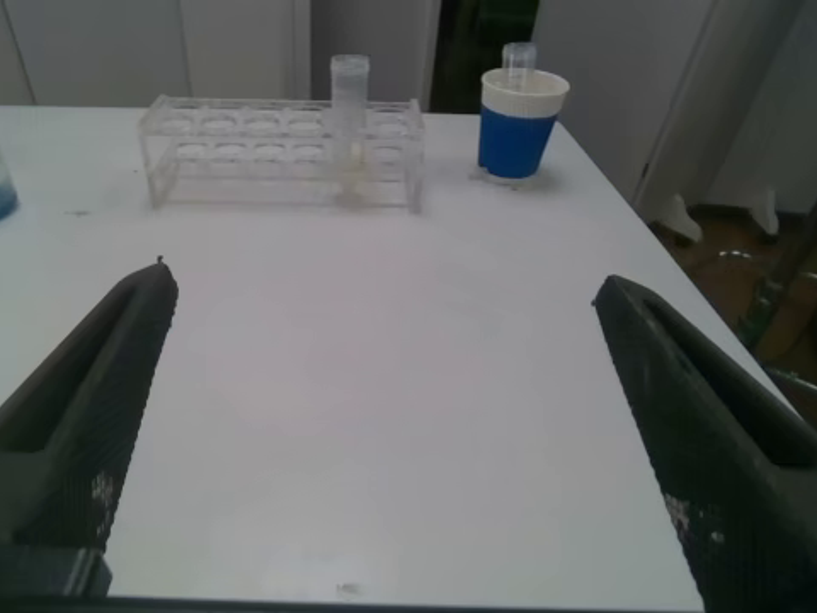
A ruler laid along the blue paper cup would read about 0.089 m.
